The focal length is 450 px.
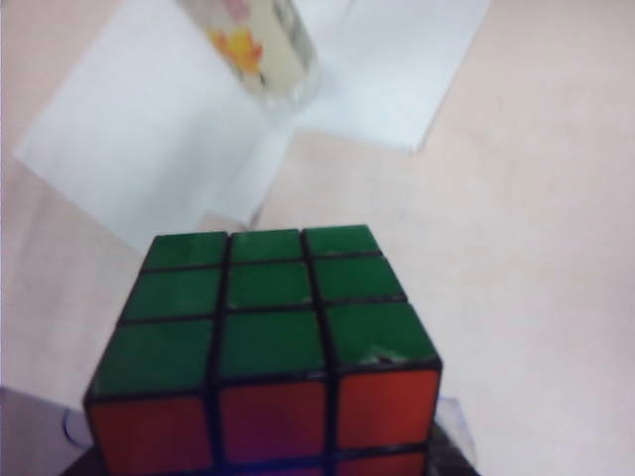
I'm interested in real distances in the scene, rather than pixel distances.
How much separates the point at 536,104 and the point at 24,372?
44.9 centimetres

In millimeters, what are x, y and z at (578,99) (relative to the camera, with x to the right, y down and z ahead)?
(177, -95, 314)

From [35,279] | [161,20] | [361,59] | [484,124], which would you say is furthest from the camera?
[161,20]

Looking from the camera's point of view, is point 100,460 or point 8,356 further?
point 8,356

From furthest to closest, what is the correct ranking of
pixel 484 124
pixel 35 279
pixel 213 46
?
pixel 35 279, pixel 484 124, pixel 213 46

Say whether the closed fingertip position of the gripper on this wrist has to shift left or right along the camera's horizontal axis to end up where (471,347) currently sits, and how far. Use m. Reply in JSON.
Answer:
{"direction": "right", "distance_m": 0.106}

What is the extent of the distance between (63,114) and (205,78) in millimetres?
144

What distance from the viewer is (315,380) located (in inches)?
2.97

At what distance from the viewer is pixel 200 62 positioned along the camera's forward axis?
1.306ft

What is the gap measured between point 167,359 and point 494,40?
346 mm

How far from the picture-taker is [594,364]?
0.278 metres

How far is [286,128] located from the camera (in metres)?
0.364

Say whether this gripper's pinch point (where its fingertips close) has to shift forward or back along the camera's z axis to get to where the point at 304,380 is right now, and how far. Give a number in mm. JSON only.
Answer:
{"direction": "back", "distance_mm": 21}

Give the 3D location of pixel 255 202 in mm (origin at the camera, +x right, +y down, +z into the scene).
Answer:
(-54, -27, 356)

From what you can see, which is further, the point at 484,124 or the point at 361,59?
the point at 361,59

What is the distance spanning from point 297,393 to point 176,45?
408 mm

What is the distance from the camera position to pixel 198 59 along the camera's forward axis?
1.310 ft

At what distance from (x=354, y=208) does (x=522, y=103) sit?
0.140 m

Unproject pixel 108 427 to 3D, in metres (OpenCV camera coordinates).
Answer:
(-0.035, 0.031, 0.073)

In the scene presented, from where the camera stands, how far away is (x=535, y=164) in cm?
31.1

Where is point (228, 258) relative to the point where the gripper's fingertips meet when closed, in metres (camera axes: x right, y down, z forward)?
(-0.014, -0.032, 0.011)

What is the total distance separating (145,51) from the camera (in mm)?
416

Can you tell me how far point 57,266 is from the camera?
1.270 ft

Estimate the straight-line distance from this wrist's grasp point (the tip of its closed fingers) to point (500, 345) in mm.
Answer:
235

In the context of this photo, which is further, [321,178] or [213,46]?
[321,178]

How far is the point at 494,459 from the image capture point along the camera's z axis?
28.0 cm

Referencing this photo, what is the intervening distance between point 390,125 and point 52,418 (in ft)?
1.149
